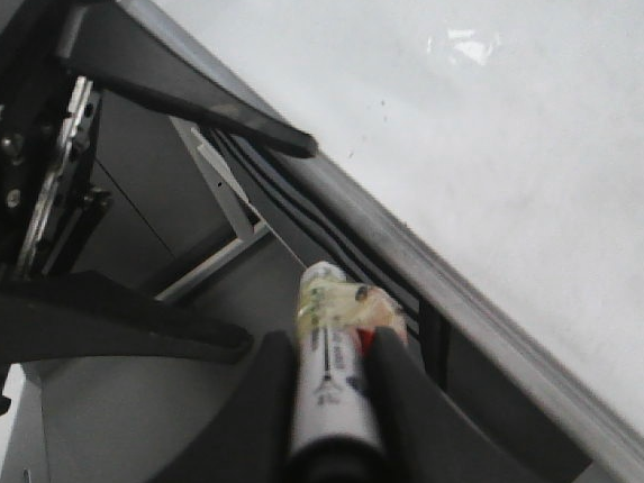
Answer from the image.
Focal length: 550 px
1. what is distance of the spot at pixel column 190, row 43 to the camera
38.7 centimeters
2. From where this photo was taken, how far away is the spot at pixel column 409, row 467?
6.8 centimeters
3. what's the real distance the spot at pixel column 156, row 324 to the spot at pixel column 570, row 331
15.7 centimeters
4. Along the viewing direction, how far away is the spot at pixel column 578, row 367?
21.6 centimeters
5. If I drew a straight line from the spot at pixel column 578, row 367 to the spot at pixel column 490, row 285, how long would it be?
4.6 centimeters
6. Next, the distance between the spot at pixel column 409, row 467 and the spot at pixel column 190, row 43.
37.4 centimeters
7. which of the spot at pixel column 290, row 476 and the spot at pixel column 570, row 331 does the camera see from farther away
the spot at pixel column 570, row 331
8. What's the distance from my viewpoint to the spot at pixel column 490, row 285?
23.9 centimeters
